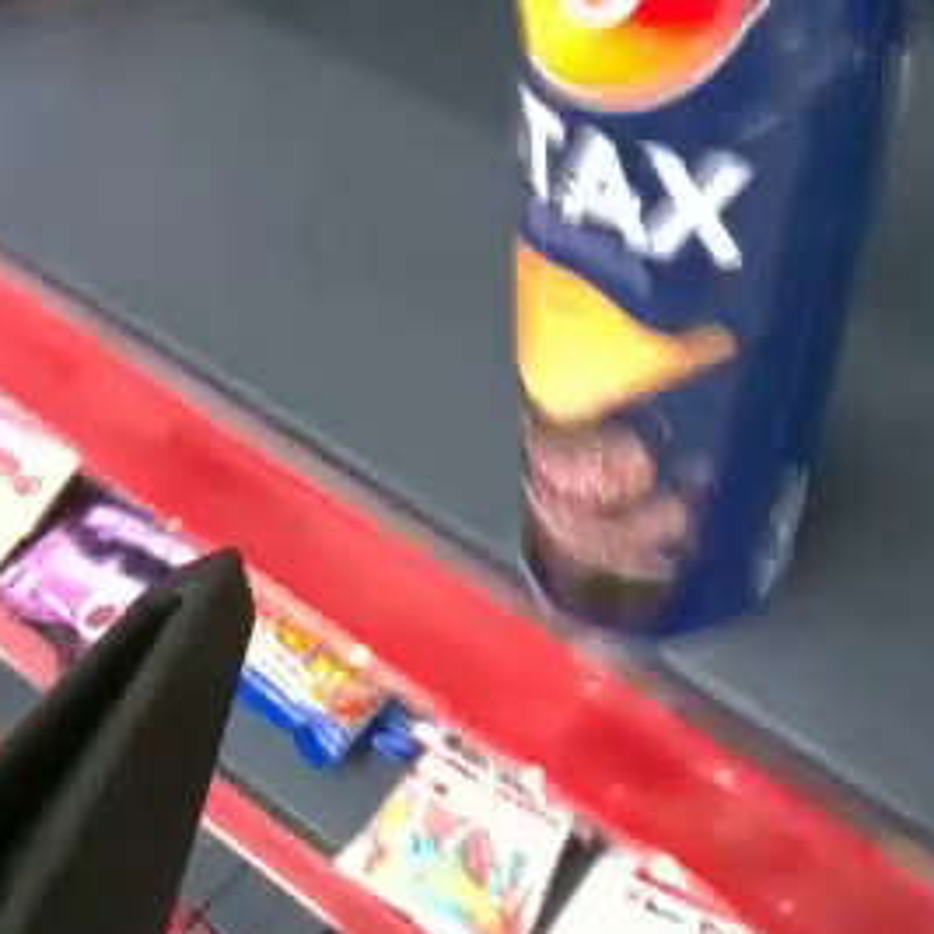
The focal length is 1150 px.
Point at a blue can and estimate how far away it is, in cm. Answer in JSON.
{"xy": [690, 316], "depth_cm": 16.8}
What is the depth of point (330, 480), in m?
0.303
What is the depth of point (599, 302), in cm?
17.1
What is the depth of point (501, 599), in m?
0.279
